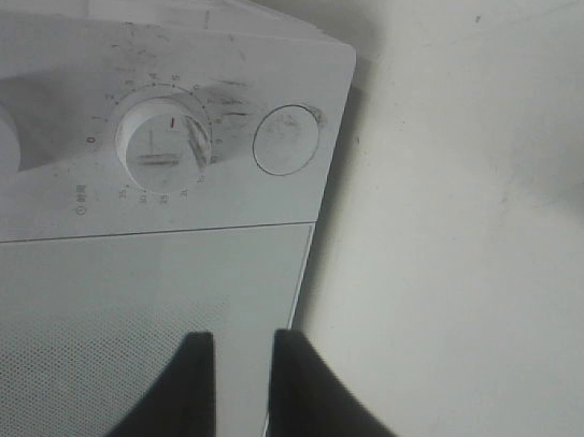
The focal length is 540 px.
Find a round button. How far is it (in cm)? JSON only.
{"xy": [286, 139], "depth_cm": 25.4}
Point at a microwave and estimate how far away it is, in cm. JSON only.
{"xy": [114, 160], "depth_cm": 22.6}
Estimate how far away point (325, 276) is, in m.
0.31
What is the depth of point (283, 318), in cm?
31.5
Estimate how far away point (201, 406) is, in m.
0.09
